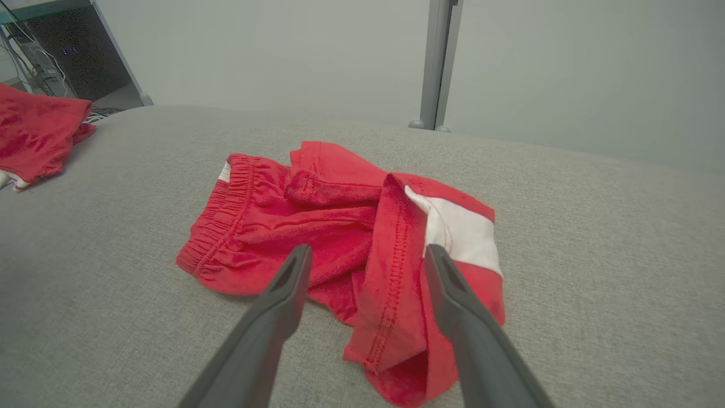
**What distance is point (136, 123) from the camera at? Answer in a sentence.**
From the viewpoint of this photo, point (136, 123) is 44.2 cm away.

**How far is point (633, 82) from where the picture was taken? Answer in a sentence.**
The camera sees point (633, 82) at a depth of 46.9 cm.

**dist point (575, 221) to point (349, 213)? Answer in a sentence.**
The distance separating point (575, 221) and point (349, 213) is roughly 19.5 cm.

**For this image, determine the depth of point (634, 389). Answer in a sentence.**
Point (634, 389) lies at roughly 14.3 cm from the camera.

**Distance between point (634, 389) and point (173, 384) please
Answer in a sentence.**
The real-world distance between point (634, 389) and point (173, 384) is approximately 25.8 cm.

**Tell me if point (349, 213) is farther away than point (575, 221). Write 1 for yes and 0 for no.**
0

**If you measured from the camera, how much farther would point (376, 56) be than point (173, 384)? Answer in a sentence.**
Depth-wise, point (376, 56) exceeds point (173, 384) by 45.9 cm.

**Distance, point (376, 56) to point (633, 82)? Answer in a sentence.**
Taking depth into account, point (376, 56) and point (633, 82) are 48.7 cm apart.

